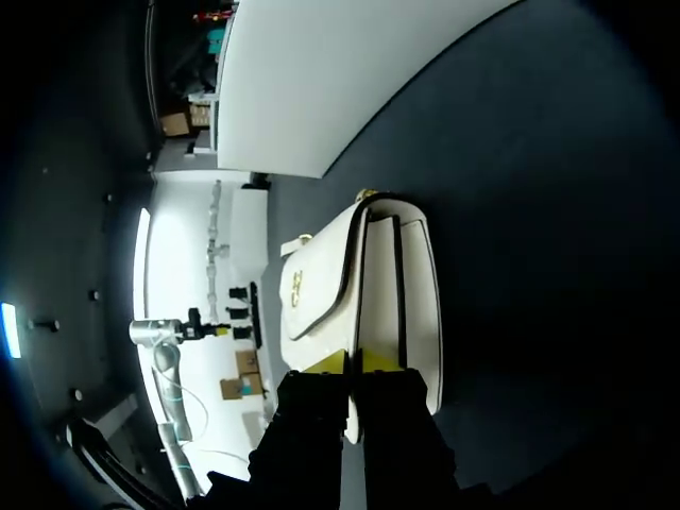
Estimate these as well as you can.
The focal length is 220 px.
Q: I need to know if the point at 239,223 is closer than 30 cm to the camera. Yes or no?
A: No.
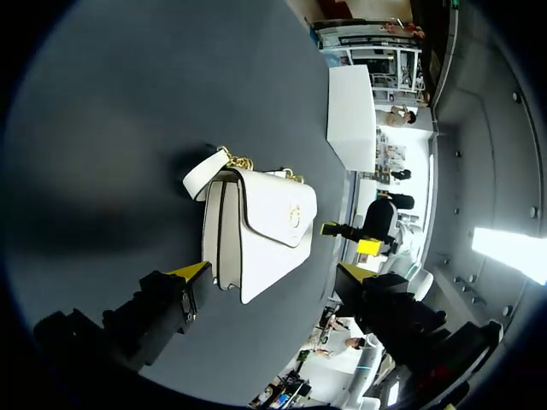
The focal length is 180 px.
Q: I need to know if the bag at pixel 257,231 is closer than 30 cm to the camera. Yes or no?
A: Yes.
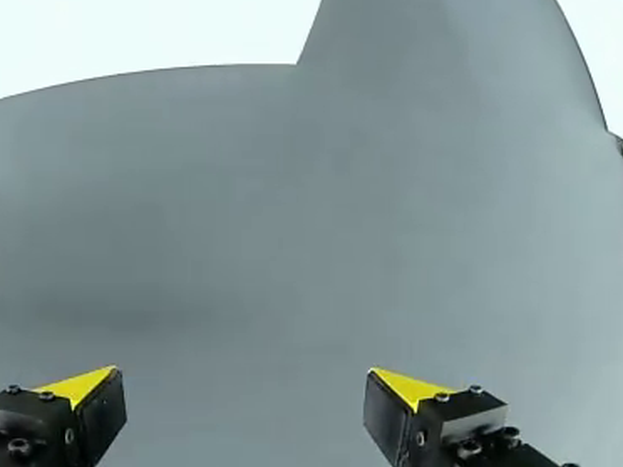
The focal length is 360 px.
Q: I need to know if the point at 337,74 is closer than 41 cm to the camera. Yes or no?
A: Yes.
